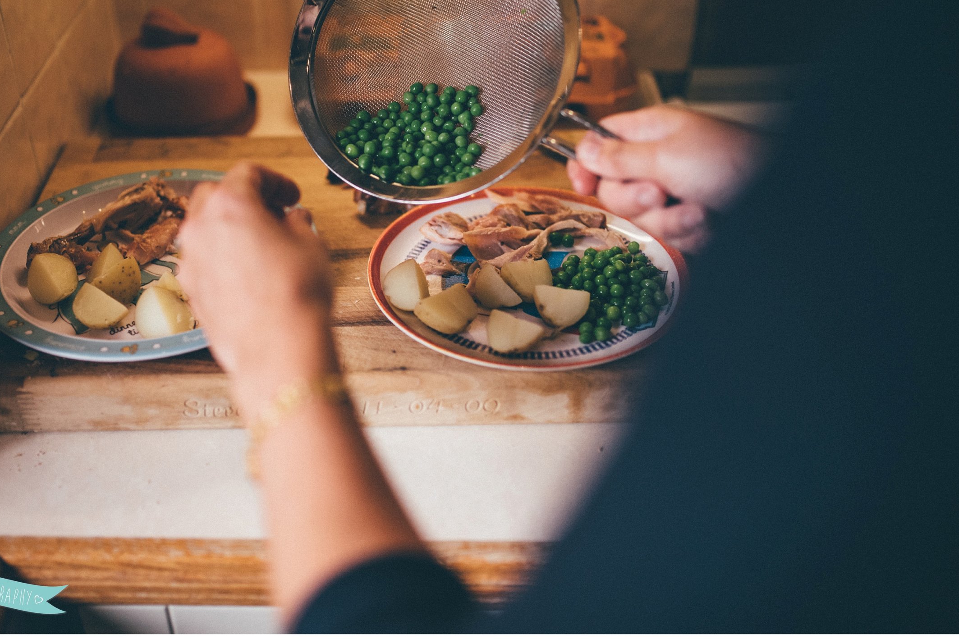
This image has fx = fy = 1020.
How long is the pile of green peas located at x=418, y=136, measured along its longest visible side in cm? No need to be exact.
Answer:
Measured end to end, the pile of green peas located at x=418, y=136 is approximately 11 cm.
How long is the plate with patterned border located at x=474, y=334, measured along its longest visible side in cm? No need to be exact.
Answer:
Measured end to end, the plate with patterned border located at x=474, y=334 is approximately 22 cm.
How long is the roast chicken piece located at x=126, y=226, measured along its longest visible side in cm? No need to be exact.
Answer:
Measured end to end, the roast chicken piece located at x=126, y=226 is approximately 13 cm.
